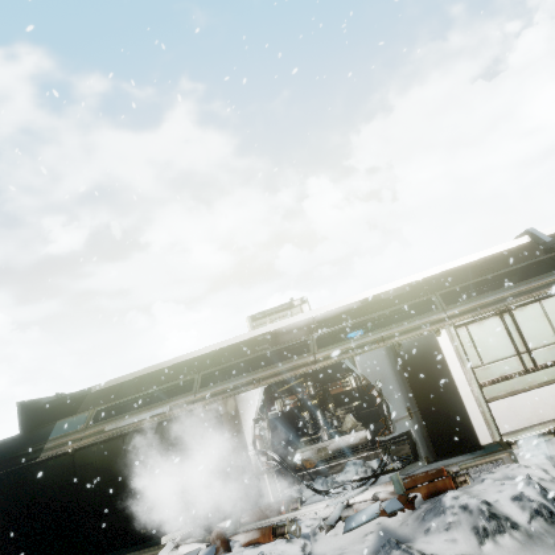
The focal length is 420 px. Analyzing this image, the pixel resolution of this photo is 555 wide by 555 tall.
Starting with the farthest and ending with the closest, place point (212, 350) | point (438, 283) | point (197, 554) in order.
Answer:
point (212, 350)
point (438, 283)
point (197, 554)

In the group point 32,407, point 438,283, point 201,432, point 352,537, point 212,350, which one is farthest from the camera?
point 32,407

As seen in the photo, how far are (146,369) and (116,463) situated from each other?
4.01m

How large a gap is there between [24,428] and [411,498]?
1330 cm

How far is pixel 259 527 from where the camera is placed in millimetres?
9346

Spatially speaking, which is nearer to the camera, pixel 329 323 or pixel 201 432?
pixel 201 432

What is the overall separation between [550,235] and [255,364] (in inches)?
465

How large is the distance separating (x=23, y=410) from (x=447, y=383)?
14158 millimetres

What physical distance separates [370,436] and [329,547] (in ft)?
27.4

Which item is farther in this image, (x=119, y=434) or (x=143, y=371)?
(x=143, y=371)

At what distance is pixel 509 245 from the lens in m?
13.1

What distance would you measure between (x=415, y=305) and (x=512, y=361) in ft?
20.0

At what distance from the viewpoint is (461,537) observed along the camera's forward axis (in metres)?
6.74

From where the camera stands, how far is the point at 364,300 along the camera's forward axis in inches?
543

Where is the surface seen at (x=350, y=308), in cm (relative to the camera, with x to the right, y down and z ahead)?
(236, 96, 1362)

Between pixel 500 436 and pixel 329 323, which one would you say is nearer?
pixel 500 436

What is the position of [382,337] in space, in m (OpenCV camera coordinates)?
(2.71, 1.51, 10.96)

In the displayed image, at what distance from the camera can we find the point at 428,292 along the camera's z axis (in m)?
12.7

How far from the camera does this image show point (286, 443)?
1936 centimetres

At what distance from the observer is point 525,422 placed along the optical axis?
9.69 m

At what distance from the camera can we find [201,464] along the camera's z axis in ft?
37.8

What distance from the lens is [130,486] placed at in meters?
11.8

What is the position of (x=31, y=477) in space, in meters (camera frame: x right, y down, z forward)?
(-6.86, 5.53, 12.58)
